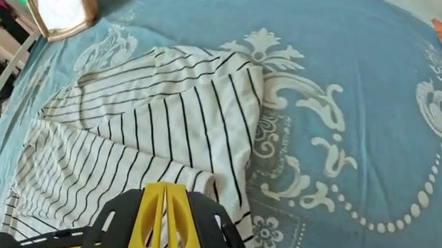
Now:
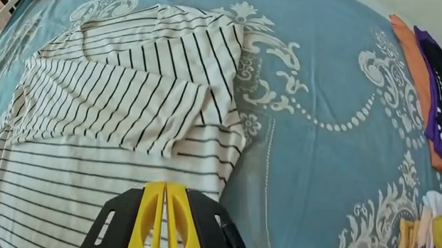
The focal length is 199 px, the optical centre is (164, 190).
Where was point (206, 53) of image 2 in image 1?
[211, 118]
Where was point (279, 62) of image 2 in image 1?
[315, 121]
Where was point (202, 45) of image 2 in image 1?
[206, 104]
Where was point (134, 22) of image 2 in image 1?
[131, 73]
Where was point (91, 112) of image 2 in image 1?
[80, 197]
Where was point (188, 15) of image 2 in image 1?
[191, 59]
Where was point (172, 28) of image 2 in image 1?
[171, 79]
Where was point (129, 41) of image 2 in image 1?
[123, 101]
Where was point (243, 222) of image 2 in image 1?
out of view
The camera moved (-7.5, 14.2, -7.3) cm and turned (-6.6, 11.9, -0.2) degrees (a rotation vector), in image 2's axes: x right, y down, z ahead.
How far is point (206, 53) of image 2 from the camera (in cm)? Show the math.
Same point in image 1: (211, 118)
Lens distortion: too large to triangulate
Estimated depth ≈ 35.4 cm
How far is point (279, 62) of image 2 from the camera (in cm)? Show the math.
Same point in image 1: (315, 121)
Lens distortion: too large to triangulate
Estimated depth ≈ 32.2 cm
